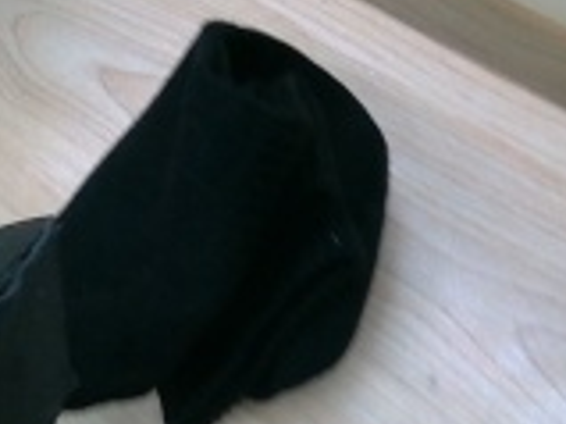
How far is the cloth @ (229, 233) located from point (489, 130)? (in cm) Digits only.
8.9
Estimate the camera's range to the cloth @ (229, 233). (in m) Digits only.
0.184
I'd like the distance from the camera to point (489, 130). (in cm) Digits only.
22.6
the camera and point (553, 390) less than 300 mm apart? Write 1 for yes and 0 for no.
1
